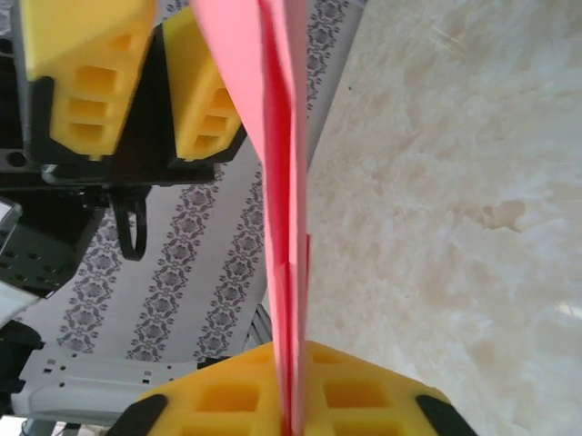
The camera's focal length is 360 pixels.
Compared with the spot at (134, 157), is the spot at (30, 119) closer to the camera?
Answer: Yes.
is the camera less than 200 millimeters away from the spot at (514, 90)
Answer: No.
what is distance of the spot at (486, 219) to the camera
Report lengths in millimeters.
Answer: Around 312 millimeters.
Which of the spot at (85, 119) or the spot at (14, 223) is the shorter distance from the camera?
Answer: The spot at (85, 119).
